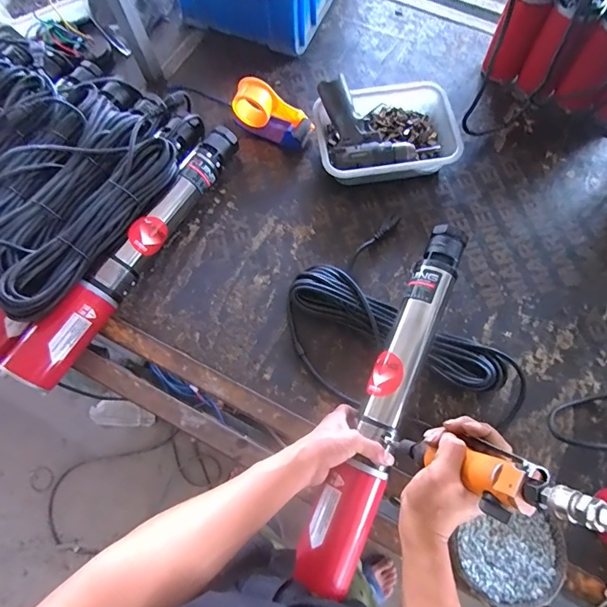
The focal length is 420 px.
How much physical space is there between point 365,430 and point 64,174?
0.608m

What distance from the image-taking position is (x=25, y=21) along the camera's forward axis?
2.958 feet

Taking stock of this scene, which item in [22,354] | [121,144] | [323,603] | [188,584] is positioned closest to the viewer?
[188,584]

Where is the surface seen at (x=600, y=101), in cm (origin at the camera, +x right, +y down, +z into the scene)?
(53.6, -36.4, 74.3)

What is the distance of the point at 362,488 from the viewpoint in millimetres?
520

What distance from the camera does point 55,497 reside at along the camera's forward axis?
1.400 metres

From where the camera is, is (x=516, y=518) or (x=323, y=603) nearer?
(x=323, y=603)

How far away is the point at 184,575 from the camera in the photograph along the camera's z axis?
0.357 m

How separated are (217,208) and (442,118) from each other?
45.3cm

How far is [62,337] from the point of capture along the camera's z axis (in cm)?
61.2

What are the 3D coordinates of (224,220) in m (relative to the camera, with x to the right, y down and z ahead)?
(-0.142, -0.149, 0.763)

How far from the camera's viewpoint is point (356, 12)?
3.210ft

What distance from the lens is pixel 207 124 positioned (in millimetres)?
879

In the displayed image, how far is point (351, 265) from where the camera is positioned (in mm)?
713

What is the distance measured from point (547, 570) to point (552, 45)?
0.877 meters

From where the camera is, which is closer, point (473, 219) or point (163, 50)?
point (473, 219)

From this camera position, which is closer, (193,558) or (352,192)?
(193,558)

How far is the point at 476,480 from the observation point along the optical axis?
358 mm

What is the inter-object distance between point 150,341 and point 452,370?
18.61 inches

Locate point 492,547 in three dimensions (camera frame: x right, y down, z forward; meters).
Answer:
(0.251, 0.325, 0.535)

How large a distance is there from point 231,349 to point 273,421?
133mm

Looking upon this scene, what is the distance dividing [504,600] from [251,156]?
0.798m

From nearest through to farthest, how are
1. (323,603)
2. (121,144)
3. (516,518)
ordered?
(323,603), (516,518), (121,144)
